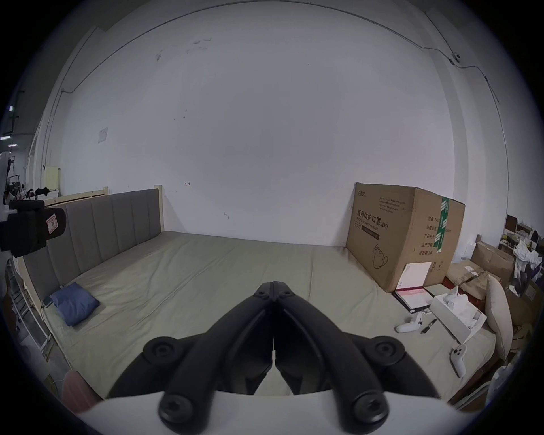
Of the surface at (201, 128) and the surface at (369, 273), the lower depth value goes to the surface at (369, 273).
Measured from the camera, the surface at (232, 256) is 87.6 cm away.
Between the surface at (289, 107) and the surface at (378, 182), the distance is 86.2 cm.
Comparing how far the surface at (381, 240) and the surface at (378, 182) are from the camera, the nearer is the surface at (381, 240).
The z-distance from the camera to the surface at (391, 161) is 99.2 cm.
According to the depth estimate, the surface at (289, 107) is 96.4 cm from the camera.
